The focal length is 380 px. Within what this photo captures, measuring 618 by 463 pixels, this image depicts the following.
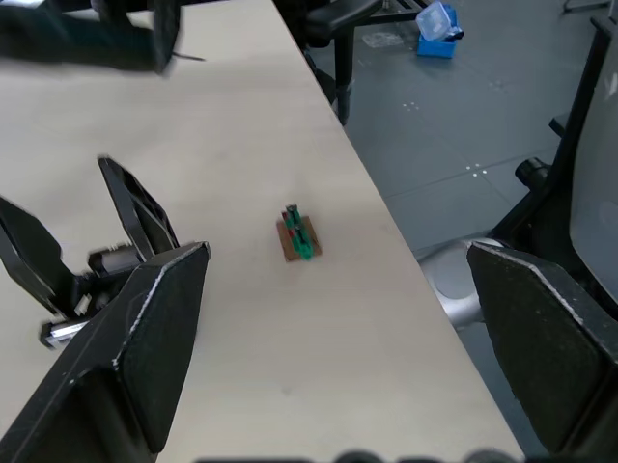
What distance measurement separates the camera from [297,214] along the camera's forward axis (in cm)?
29.4

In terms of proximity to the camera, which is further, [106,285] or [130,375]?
[106,285]

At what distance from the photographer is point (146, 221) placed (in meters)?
0.15

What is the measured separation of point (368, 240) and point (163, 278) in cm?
23.3

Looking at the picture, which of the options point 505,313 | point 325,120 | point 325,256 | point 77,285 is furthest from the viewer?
point 325,120

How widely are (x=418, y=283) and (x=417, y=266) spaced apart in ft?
0.05

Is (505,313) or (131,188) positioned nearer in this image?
(505,313)

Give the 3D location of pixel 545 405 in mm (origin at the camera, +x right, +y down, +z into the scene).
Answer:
(45, 33, 70)

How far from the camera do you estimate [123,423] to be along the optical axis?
61 mm

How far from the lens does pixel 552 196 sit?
1.765 ft

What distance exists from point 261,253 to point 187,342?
0.675ft

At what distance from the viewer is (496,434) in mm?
205

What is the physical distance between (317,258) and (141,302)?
0.726ft

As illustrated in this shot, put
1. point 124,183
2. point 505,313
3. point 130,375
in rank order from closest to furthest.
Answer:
point 130,375 < point 505,313 < point 124,183

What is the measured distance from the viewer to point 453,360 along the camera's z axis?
0.761ft

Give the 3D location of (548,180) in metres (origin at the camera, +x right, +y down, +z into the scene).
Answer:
(0.345, -0.072, 0.531)

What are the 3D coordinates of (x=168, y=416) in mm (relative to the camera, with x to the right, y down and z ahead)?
(-27, 36, 73)

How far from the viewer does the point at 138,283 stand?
7.1 centimetres

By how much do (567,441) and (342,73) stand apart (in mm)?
921

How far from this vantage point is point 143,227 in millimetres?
150

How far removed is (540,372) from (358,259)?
0.694 ft

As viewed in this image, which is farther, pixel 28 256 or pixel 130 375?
pixel 28 256

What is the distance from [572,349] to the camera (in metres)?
0.06
